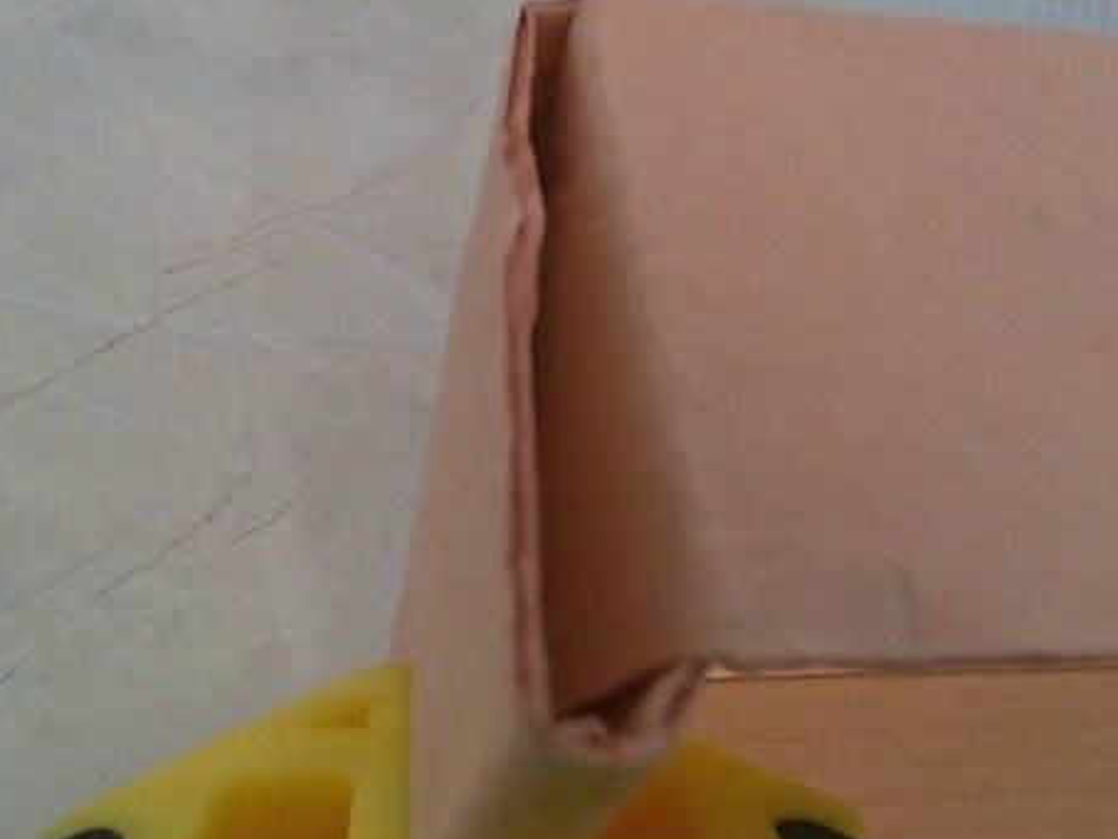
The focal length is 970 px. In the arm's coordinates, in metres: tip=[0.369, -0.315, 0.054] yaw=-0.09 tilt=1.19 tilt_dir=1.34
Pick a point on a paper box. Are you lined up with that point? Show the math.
Paper box: at (845, 329)
Where the gripper would land if it went straight down: (443, 722)
Error right in the image ~ -0.005 m, ignoring height (the point only appears right of the landing spot because of the viewpoint)
Error up in the image ~ -0.005 m, ignoring height (the point only appears above the landing spot because of the viewpoint)
Image right, in the arm's axes = (cos(yaw), sin(yaw)) = (cos(-0.09), sin(-0.09)) = (0.996, -0.090)
Image up, in the arm's axes = (-sin(yaw), cos(yaw)) = (0.090, 0.996)
Move = error right * image right + error up * image up = -0.005 * (0.996, -0.090) + (-0.005) * (0.090, 0.996) = (-0.005, -0.005) m
New position = tip + move = (0.369, -0.315) + (-0.005, -0.005) = (0.364, -0.320) m
Length of the move = sqrt((-0.005)**2 + (-0.005)**2) = 0.007 m
Lined up (within 0.02 m)? 0.007 < 0.02, so yes
